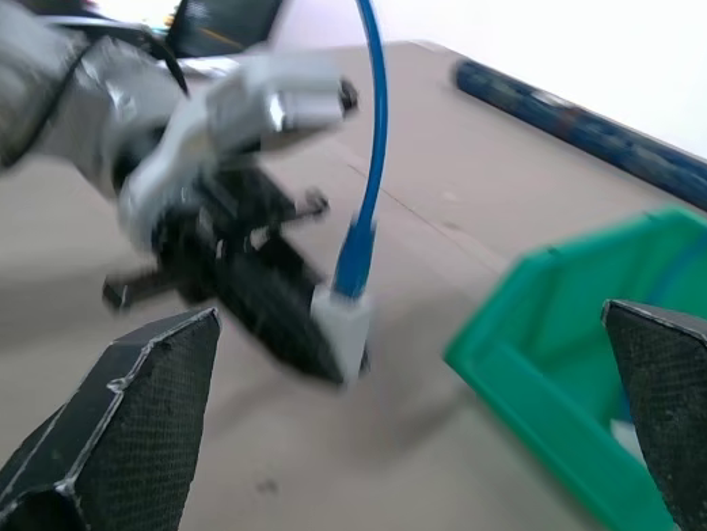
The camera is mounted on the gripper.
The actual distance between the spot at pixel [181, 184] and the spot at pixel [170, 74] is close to 3 inches.
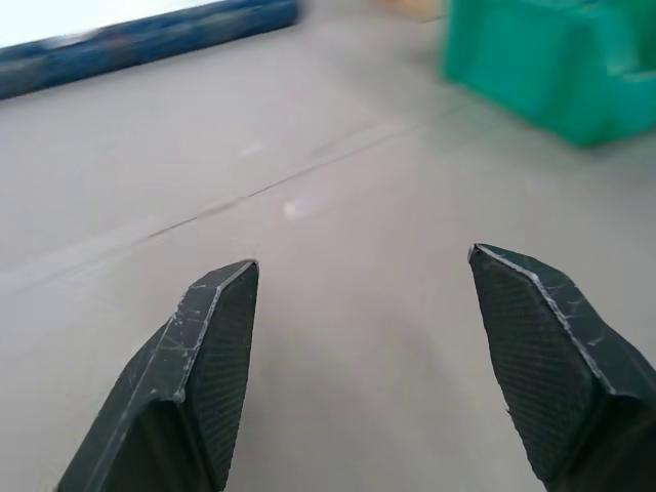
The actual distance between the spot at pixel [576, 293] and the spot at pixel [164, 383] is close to 3 inches.
